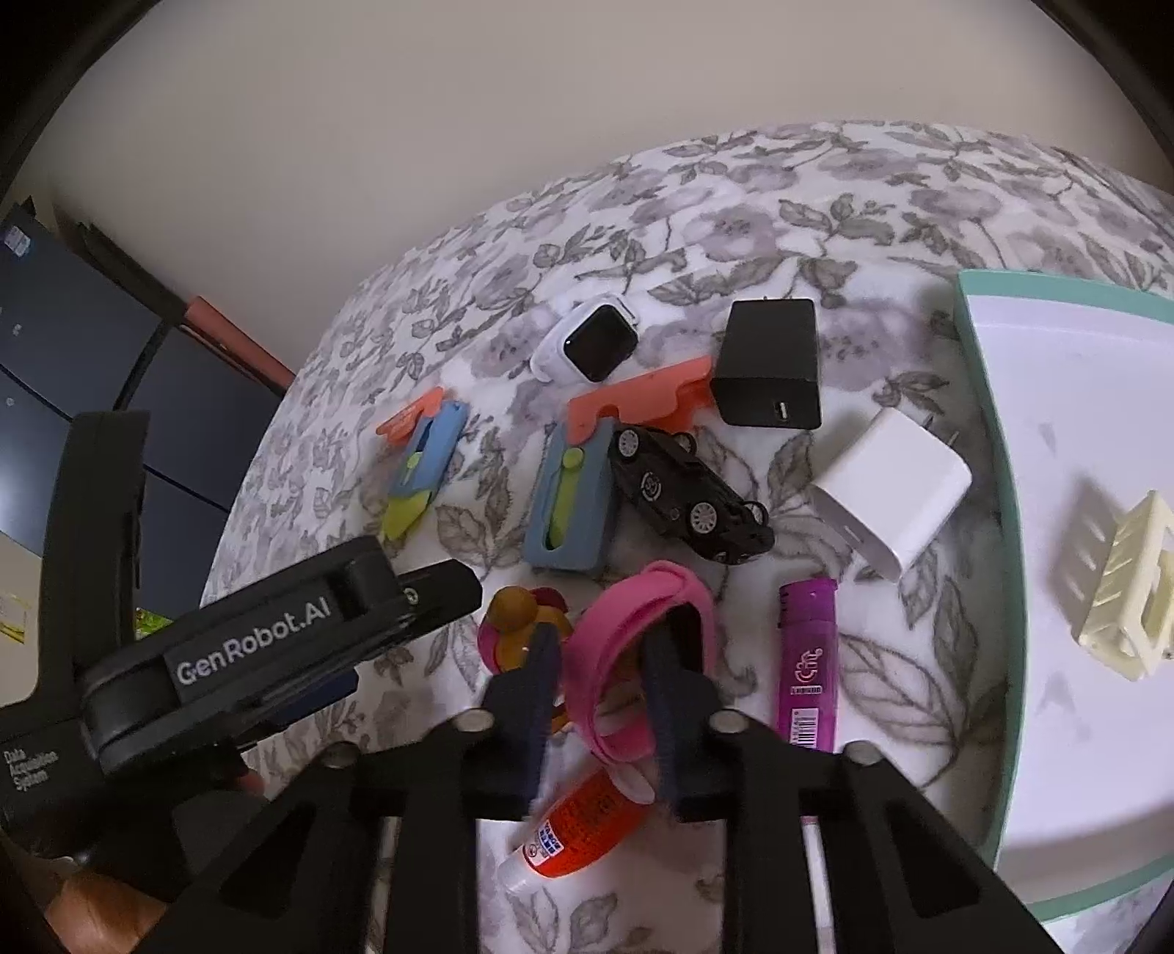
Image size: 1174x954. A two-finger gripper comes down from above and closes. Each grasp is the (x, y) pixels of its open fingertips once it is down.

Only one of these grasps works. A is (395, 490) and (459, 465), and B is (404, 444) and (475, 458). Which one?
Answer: A

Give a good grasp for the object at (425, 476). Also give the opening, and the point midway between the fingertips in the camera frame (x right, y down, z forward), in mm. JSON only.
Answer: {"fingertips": [[386, 461], [464, 385]], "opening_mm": 82, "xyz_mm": [-121, -65, 297]}

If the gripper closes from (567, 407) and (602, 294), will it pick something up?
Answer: Yes

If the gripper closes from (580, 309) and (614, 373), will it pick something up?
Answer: Yes

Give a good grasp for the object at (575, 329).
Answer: [[524, 390], [644, 302]]

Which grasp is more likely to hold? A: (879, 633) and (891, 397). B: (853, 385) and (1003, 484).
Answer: A

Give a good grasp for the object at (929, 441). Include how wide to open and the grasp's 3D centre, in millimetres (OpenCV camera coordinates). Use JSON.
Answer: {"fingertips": [[843, 604], [923, 413]], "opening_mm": 80, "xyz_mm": [102, -5, 131]}

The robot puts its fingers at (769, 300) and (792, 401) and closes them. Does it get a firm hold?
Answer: No

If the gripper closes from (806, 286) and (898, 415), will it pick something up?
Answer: No

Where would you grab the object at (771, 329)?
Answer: [[704, 350], [865, 398]]

